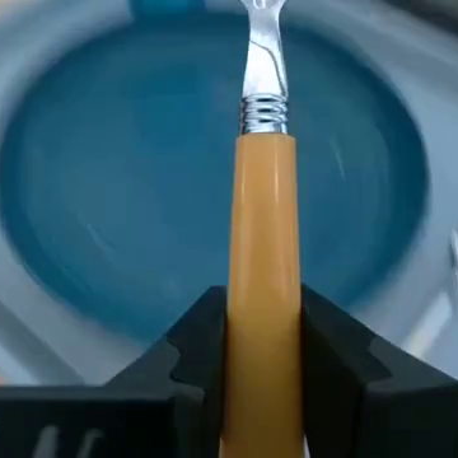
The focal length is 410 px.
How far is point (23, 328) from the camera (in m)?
0.217
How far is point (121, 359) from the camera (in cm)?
21.4
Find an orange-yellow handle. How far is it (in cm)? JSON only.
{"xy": [262, 433], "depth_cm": 8.0}
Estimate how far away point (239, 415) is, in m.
0.081
